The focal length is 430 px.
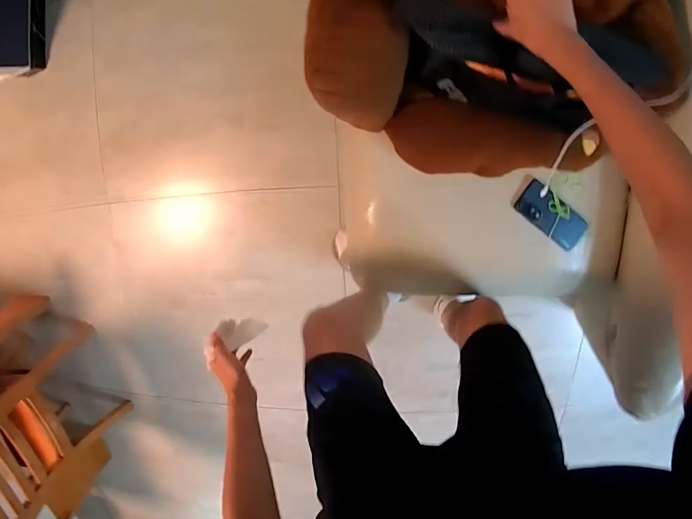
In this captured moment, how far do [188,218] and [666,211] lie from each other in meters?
1.251

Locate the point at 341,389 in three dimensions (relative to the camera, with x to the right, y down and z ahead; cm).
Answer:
(-0.6, 20.4, 65.4)

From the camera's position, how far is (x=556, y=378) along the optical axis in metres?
1.288

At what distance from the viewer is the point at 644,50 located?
43.9 cm

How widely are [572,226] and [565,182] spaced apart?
0.095 m

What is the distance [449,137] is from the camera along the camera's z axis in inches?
28.38

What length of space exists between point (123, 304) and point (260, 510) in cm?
118.9

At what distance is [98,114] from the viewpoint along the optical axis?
1209mm

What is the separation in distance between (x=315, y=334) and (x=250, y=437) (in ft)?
0.788

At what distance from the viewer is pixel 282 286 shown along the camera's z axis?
1.294 meters

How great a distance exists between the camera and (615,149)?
35.4cm

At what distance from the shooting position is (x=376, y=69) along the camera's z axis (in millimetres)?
600

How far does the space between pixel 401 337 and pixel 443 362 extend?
190mm

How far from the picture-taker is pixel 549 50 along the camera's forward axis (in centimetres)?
42.2

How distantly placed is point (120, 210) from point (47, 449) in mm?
911

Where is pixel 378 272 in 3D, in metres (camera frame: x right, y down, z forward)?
(0.073, 0.030, 0.953)

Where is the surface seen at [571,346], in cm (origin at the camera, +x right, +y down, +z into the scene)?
(73.9, 27.9, 125.4)

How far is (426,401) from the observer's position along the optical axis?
4.427 feet
